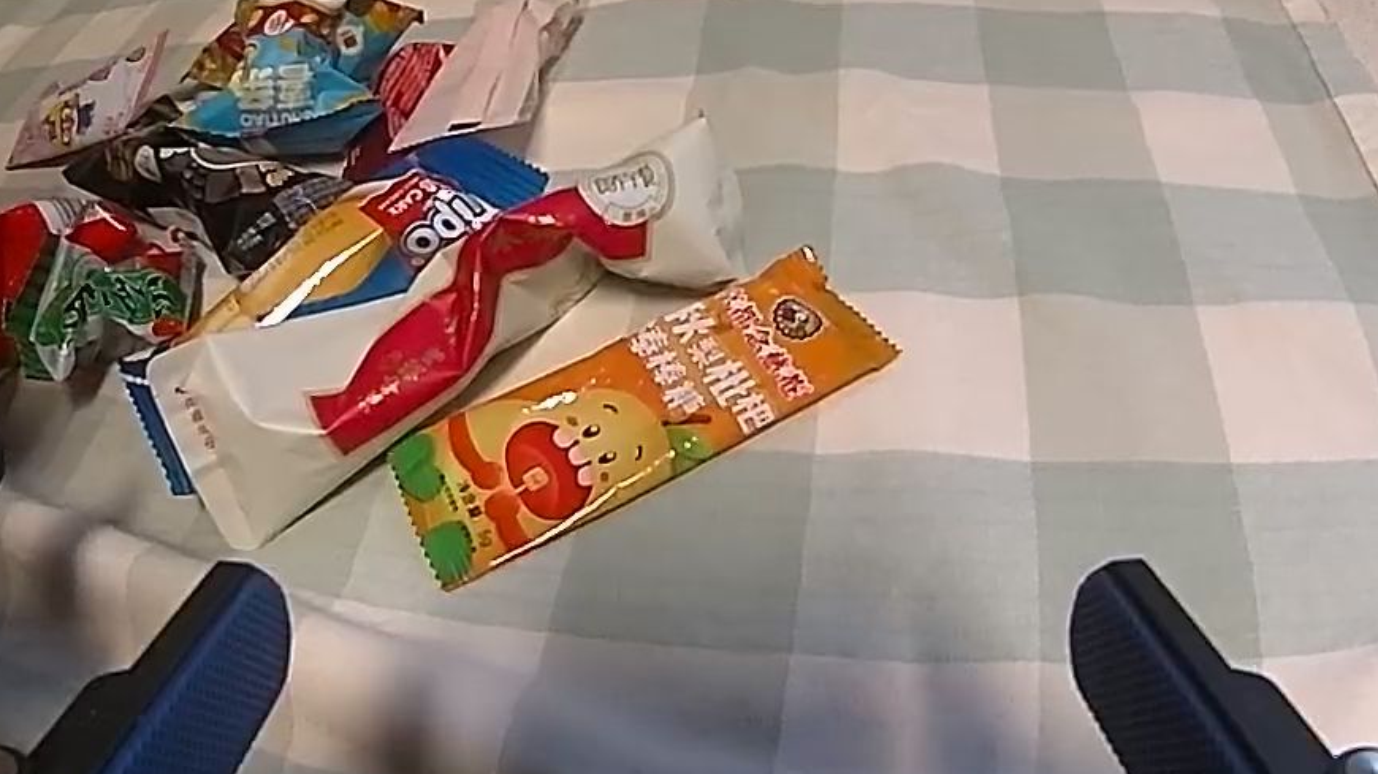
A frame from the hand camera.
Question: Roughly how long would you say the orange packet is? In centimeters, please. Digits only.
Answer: 12.8

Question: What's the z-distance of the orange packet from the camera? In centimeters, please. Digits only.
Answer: 23.9

